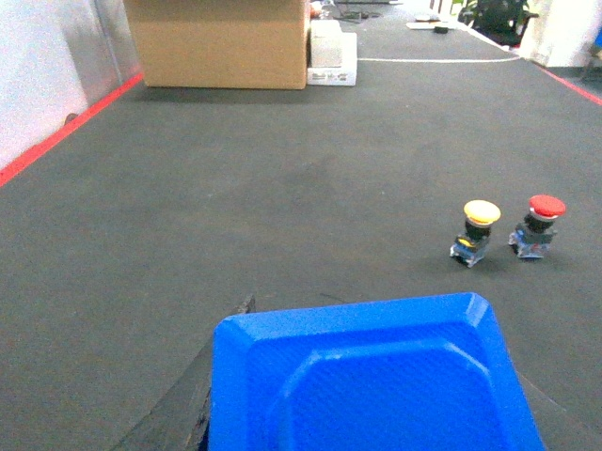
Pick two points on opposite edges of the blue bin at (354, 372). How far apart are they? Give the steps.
Real size ≈ 5.0 cm
Opposite edges: (213, 372), (514, 372)
Size in pixels = 514 − 213 = 301 px
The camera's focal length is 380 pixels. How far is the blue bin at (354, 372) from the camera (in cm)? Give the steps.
Depth = focal length × real size / size in pixels = 380 × 5.0 / 301 = 6.3 cm
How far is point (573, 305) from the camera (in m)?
0.433
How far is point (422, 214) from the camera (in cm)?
57.9
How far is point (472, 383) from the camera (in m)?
0.060
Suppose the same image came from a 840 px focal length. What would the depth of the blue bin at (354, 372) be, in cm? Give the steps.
Depth = focal length × real size / size in pixels = 840 × 5.0 / 301 = 14.0 cm
